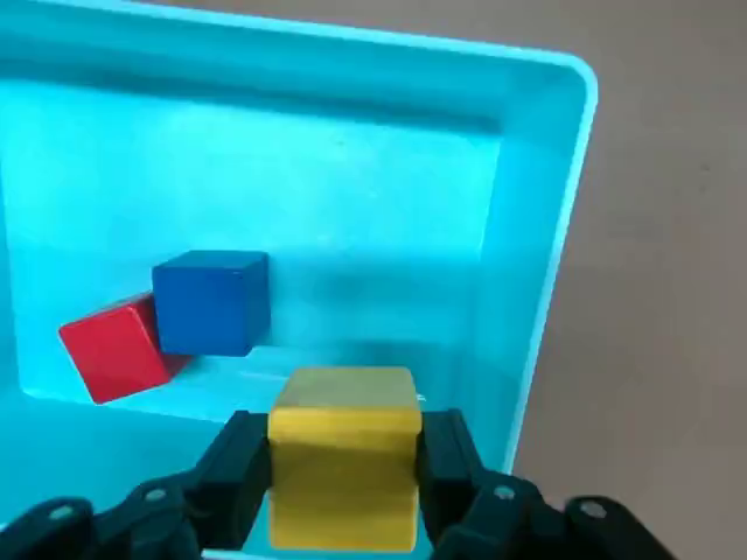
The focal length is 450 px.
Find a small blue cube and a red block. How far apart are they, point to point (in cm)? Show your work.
Small blue cube: pixel (211, 294), depth ~ 23.4 cm
Red block: pixel (112, 343), depth ~ 24.3 cm
Gap in the image plane ~ 6.3 cm
Depth gap = 24.3 - 23.4 = 0.9 cm
Straight-line distance = sqrt(gap in the image plane**2 + depth gap**2) = sqrt(6.3**2 + 0.9**2) = 6.4 cm
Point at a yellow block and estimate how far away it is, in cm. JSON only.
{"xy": [346, 425], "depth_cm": 12.7}
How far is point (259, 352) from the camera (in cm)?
29.8
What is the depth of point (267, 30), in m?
0.164
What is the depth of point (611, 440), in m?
0.304
